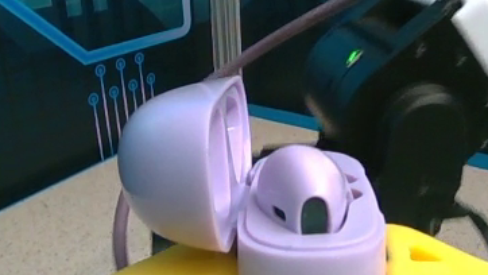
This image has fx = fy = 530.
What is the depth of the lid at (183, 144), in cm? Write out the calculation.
Physical size ≈ 2.2 cm
Edge pixels: (178, 88), (193, 245)
Apparent size = √((193 - 178)² + (245 - 88)²) = 158 px
Distance from the camera = focal length × physical size / apparent size = 530 × 2.2 / 158 = 7.4 cm
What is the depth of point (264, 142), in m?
0.812
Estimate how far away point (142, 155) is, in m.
0.069
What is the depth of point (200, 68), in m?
0.946
